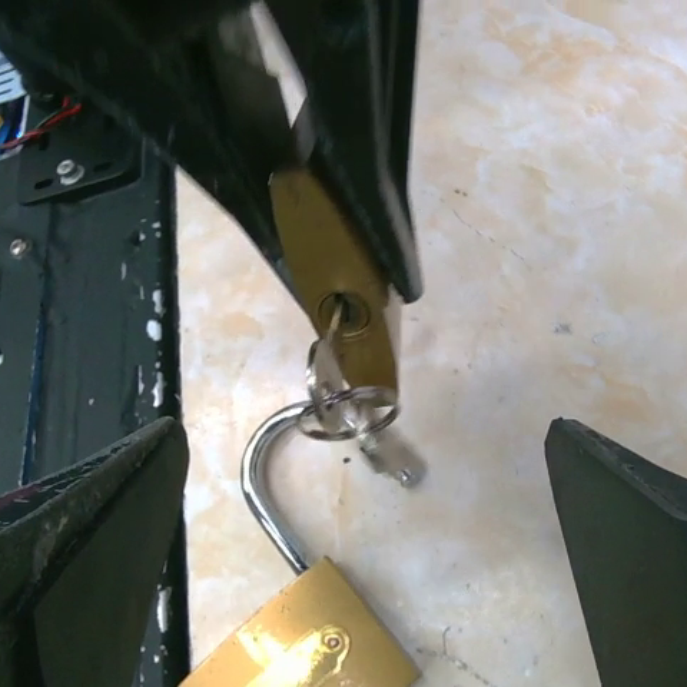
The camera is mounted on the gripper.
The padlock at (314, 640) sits 20 centimetres from the camera.
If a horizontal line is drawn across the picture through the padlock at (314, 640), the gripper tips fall above it.
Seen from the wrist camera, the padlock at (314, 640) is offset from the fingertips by 2 centimetres to the left.
